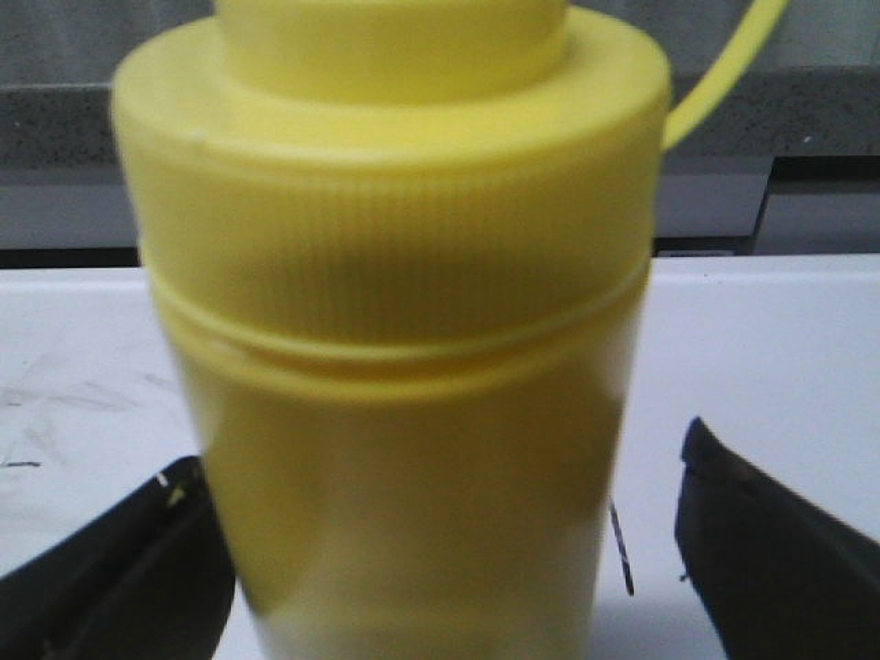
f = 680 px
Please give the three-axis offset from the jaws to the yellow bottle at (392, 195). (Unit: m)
left by 0.006, up by 0.060 and back by 0.040
